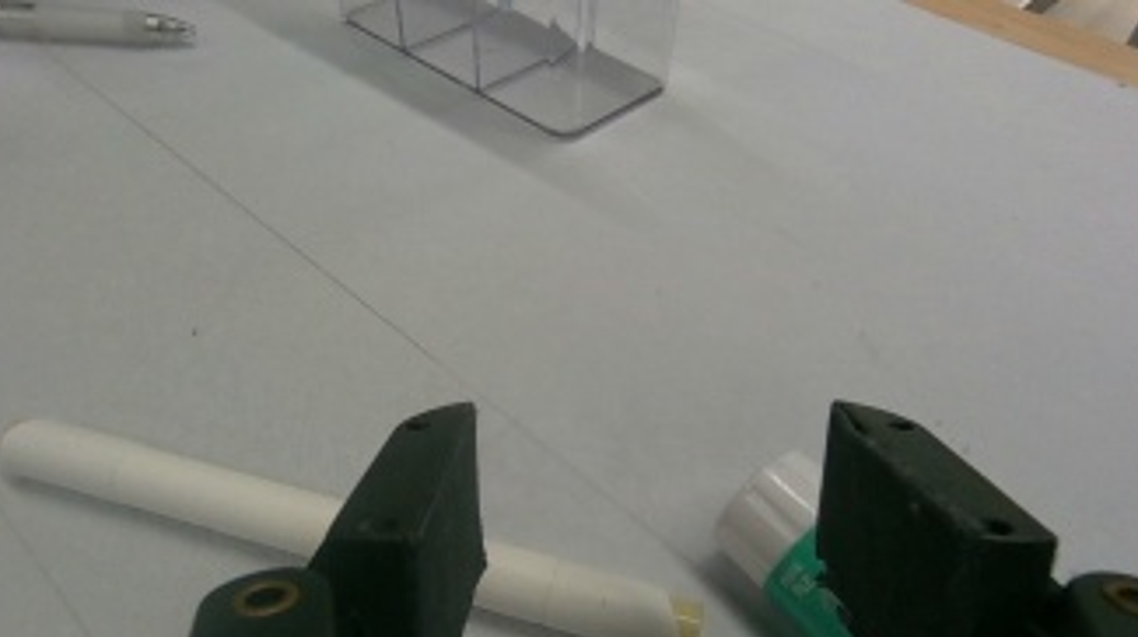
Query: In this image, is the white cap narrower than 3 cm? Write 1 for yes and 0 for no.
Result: 1
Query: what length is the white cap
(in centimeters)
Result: 2.4
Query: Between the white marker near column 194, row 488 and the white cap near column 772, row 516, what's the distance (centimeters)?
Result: 11.3
